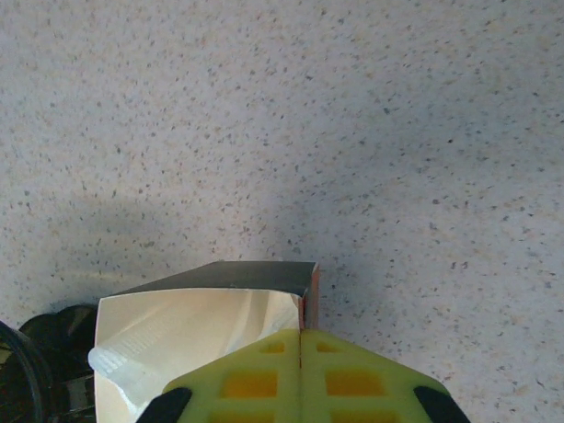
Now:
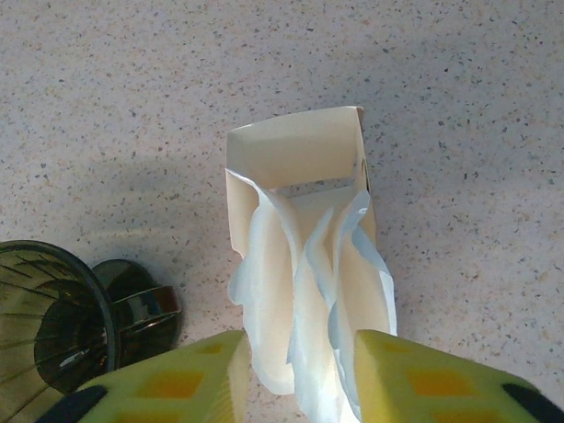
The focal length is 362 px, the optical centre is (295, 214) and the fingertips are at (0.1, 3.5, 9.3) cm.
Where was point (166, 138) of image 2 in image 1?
[147, 180]
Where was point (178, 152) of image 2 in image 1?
[157, 197]
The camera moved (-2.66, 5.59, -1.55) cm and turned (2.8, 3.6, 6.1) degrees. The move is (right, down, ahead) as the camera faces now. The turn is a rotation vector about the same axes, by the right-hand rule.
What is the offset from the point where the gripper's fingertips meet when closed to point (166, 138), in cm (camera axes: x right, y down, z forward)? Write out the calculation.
In image 1: (147, 180)
Lens distortion: small
Corrected for the turn = (147, 180) rotated by (-2.8, -3.6, -6.1) degrees = (118, 215)
Disparity in y = 215 − 138 = 77 px
Pixels from centre = 215 − 214 = 1 px
Depth = (focal length × move down − pixels from centre × move ahead) ÷ disparity = (362 × 5.59 − 1 × (-1.55)) ÷ 77 = (2023.58 − (-1.55)) ÷ 77 = 2025.13 ÷ 77 = 26.3 cm
Right of the camera ≈ -9.5 cm
Down from the camera ≈ -5.5 cm
Offset = (right, down, depth) − fingertips = (-9.5, -5.5, 26.3) − (0.1, 3.5, 9.3) = (-9.6, -9.0, 17.0) cm
Between the fingers? no
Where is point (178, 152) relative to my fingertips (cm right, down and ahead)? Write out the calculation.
In image 1: (157, 197)
Lens distortion: small
Corrected for the turn = (157, 197) rotated by (-2.8, -3.6, -6.1) degrees = (130, 231)
Disparity in y = 231 − 152 = 79 px
Pixels from centre = 231 − 214 = 17 px
Depth = (focal length × move down − pixels from centre × move ahead) ÷ disparity = (362 × 5.59 − 17 × (-1.55)) ÷ 79 = (2023.58 − (-26.35)) ÷ 79 = 2049.93 ÷ 79 = 25.9 cm
Right of the camera = (x − centre x) × depth ÷ focal length = (178 − 295) × 25.9 ÷ 362 = -8.4 cm
Down from the camera = (y − centre y) × depth ÷ focal length = (152 − 214) × 25.9 ÷ 362 = -4.4 cm
Offset = (right, down, depth) − fingertips = (-8.4, -4.4, 25.9) − (0.1, 3.5, 9.3) = (-8.5, -7.9, 16.6) cm
Between the fingers? no
